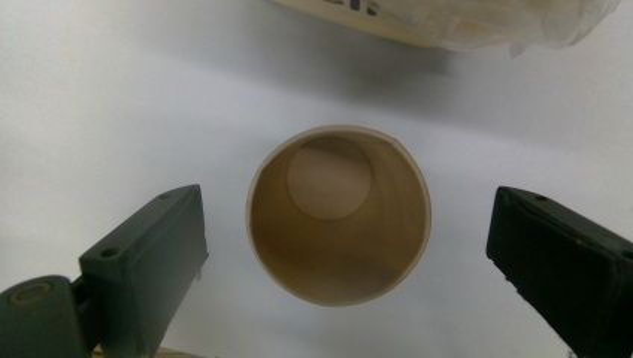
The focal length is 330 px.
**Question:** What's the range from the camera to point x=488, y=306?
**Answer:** Roughly 8.7in

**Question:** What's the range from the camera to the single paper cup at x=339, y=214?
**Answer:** Roughly 8.1in

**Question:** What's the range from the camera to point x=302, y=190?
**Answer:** Roughly 8.0in

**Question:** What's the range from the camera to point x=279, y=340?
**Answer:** Roughly 9.0in

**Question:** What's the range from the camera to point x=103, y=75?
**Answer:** Roughly 7.5in

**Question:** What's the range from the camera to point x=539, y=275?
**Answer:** Roughly 3.1in

